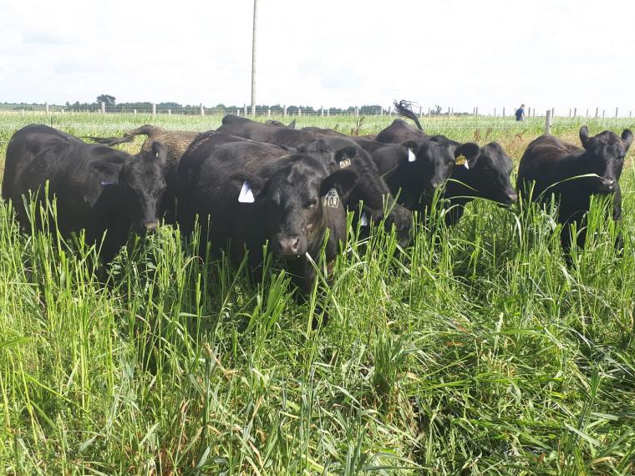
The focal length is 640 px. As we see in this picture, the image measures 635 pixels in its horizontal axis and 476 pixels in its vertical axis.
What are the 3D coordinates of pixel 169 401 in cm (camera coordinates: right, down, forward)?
(-70, 78, 304)

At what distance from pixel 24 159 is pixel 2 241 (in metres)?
3.94

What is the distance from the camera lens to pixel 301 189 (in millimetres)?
4601

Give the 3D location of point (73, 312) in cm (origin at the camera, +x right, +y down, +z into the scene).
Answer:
(-126, 38, 329)

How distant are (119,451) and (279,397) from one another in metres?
0.77

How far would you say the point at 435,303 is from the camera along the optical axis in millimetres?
4265

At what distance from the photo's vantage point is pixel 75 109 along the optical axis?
49383 mm

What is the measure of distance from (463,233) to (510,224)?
38.7 inches

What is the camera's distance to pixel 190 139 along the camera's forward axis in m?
8.38

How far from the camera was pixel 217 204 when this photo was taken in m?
5.53

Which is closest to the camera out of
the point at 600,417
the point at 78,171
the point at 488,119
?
the point at 600,417

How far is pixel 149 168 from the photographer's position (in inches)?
223

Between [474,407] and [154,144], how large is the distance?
3.87 m

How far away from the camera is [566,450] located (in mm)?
3117

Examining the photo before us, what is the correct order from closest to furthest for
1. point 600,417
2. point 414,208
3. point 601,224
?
1. point 600,417
2. point 601,224
3. point 414,208

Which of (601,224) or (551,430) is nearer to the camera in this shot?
(551,430)

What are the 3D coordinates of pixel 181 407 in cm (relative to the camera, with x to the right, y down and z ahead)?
(-62, 78, 294)

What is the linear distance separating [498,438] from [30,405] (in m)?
2.34

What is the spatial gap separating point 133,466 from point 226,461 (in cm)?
39

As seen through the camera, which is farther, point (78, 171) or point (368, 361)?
point (78, 171)

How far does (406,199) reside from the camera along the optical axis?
7.51m

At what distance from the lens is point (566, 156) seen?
7572mm

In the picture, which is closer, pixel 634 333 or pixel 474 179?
pixel 634 333
